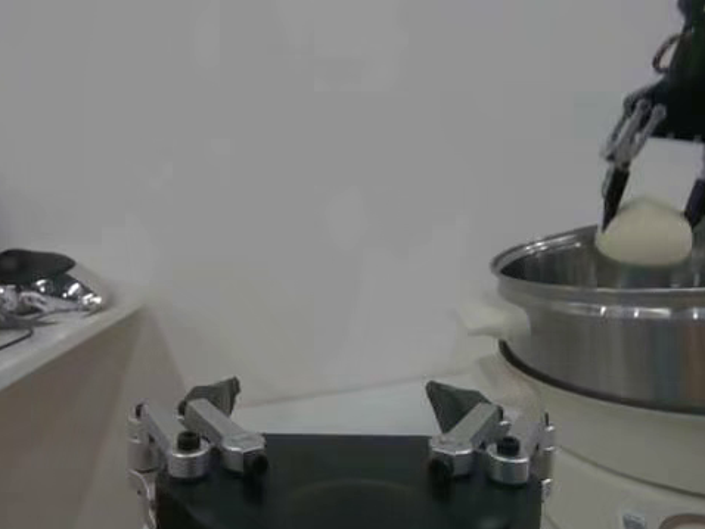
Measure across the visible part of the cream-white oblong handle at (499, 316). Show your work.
Real size ≈ 5.1 cm
Edges: (457, 316), (527, 316)
Apparent size = 527 − 457 = 70 px
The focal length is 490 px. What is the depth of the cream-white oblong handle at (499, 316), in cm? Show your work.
Depth = focal length × real size ÷ apparent size = 490 × 5.1 ÷ 70 = 35.7 cm
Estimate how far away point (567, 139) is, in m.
0.685
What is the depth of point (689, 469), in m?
0.278
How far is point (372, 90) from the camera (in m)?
0.704
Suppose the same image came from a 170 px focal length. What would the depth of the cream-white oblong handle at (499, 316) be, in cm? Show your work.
Depth = focal length × real size ÷ apparent size = 170 × 5.1 ÷ 70 = 12.4 cm
